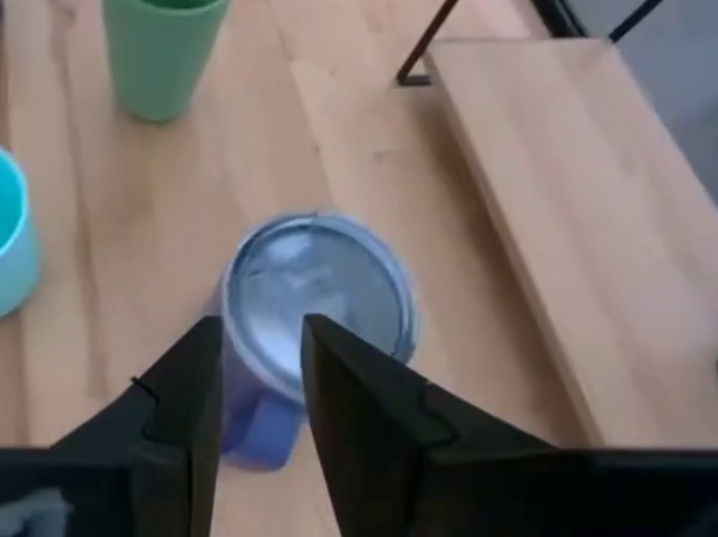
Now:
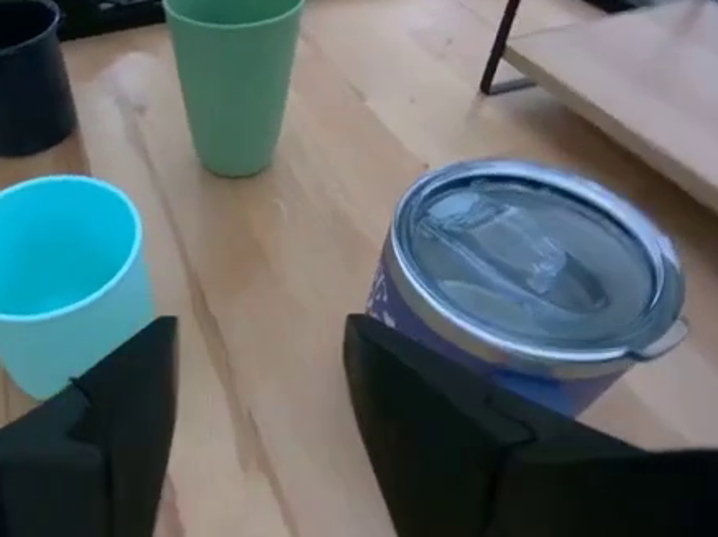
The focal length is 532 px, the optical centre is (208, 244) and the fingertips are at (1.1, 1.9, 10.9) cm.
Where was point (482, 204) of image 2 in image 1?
[308, 252]
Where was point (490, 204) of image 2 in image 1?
[314, 254]
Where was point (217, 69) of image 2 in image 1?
[139, 39]
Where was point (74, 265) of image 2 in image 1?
out of view
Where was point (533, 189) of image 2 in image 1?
[352, 245]
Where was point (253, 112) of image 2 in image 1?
[169, 78]
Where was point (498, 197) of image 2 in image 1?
[323, 248]
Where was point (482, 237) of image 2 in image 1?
[295, 283]
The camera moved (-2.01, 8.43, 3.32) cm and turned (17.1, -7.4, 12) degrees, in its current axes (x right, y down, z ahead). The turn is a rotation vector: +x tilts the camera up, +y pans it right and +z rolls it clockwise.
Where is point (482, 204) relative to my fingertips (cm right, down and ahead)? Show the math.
Match in image 1: (308, 252)
Lens distortion: small
With the camera's turn undone = (308, 252) rotated by (-17.1, 7.4, -12) degrees = (405, 388)
Shift in y = 388 - 204 = 184 px
Pixels from centre = 388 - 244 = 144 px
Depth = (focal length · move down - pixels from centre · move ahead) / shift = (532 · 8.43 - 144 · 3.32) / 184 = (4484.76 - 478.08) / 184 = 4006.68 / 184 = 21.8 cm
Right of the camera = (x - centre x) · depth / focal length = (482 - 208) · 21.8 / 532 = 11.2 cm
Down from the camera = (y - centre y) · depth / focal length = (204 - 244) · 21.8 / 532 = -1.6 cm
Offset = (right, down, depth) - fingertips = (11.2, -1.6, 21.8) - (1.1, 1.9, 10.9) = (10.1, -3.5, 10.9) cm
Between the fingers? no
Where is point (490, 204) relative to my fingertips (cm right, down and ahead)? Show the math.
Match in image 1: (314, 254)
Lens distortion: small
With the camera's turn undone = (314, 254) rotated by (-17.1, 7.4, -12) degrees = (412, 389)
Shift in y = 389 - 204 = 185 px
Pixels from centre = 389 - 244 = 145 px
Depth = (focal length · move down - pixels from centre · move ahead) / shift = (532 · 8.43 - 145 · 3.32) / 185 = (4484.76 - 481.4) / 185 = 4003.36 / 185 = 21.6 cm
Right of the camera = (x - centre x) · depth / focal length = (490 - 208) · 21.6 / 532 = 11.4 cm
Down from the camera = (y - centre y) · depth / focal length = (204 - 244) · 21.6 / 532 = -1.6 cm
Offset = (right, down, depth) - fingertips = (11.4, -1.6, 21.6) - (1.1, 1.9, 10.9) = (10.3, -3.5, 10.7) cm
Between the fingers? no
